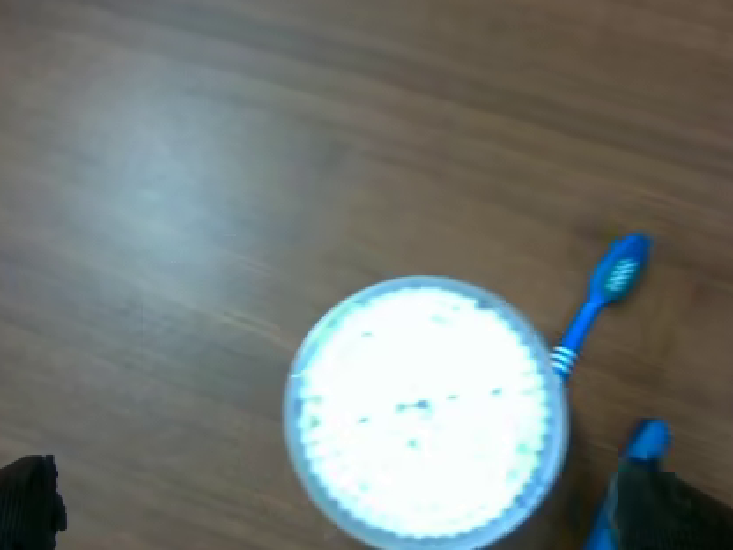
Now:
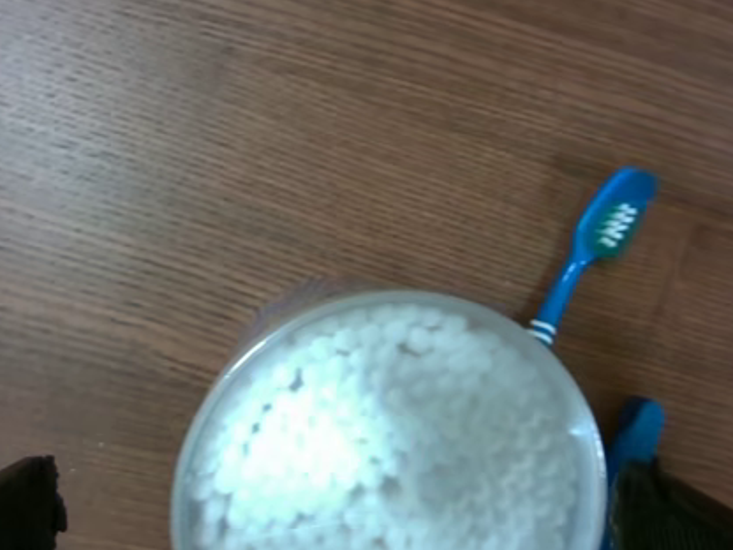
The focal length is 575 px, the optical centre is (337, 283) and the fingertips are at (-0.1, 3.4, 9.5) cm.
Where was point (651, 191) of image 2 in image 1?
[648, 250]
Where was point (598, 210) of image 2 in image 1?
[608, 264]
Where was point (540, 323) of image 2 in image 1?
[562, 349]
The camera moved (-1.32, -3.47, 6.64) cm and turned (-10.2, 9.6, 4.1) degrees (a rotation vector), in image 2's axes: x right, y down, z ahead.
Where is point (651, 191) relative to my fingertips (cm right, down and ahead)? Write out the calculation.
Match in image 1: (648, 250)
Lens distortion: small
Corrected for the turn = (648, 250) rotated by (10.2, -9.6, -4.1) degrees = (533, 133)
Parallax in x = 533 - 651 = -118 px
Pixels from centre = 533 - 337 = 196 px
Depth = (focal length * move right - pixels from centre * move ahead) / parallax = (575 * (-1.32) - 196 * 6.64) / (-118) = (-759 - 1301.44) / (-118) = -2060.44 / (-118) = 17.5 cm
Right of the camera = (x - centre x) * depth / focal length = (651 - 337) * 17.5 / 575 = 9.6 cm
Down from the camera = (y - centre y) * depth / focal length = (191 - 283) * 17.5 / 575 = -2.8 cm
From the fingertips = (right, down, depth) - fingertips = (9.6, -2.8, 17.5) - (-0.1, 3.4, 9.5) = (9.7, -6.2, 8.0) cm
Between the fingers? no
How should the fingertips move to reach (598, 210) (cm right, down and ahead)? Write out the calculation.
Match in image 1: (608, 264)
Lens distortion: small
Corrected for the turn = (608, 264) rotated by (10.2, -9.6, -4.1) degrees = (497, 149)
Parallax in x = 497 - 598 = -101 px
Pixels from centre = 497 - 337 = 160 px
Depth = (focal length * move right - pixels from centre * move ahead) / parallax = (575 * (-1.32) - 160 * 6.64) / (-101) = (-759 - 1062.4) / (-101) = -1821.4 / (-101) = 18.0 cm
Right of the camera = (x - centre x) * depth / focal length = (598 - 337) * 18.0 / 575 = 8.2 cm
Down from the camera = (y - centre y) * depth / focal length = (210 - 283) * 18.0 / 575 = -2.3 cm
From the fingertips = (right, down, depth) - fingertips = (8.2, -2.3, 18.0) - (-0.1, 3.4, 9.5) = (8.3, -5.7, 8.5) cm
Between the fingers? no
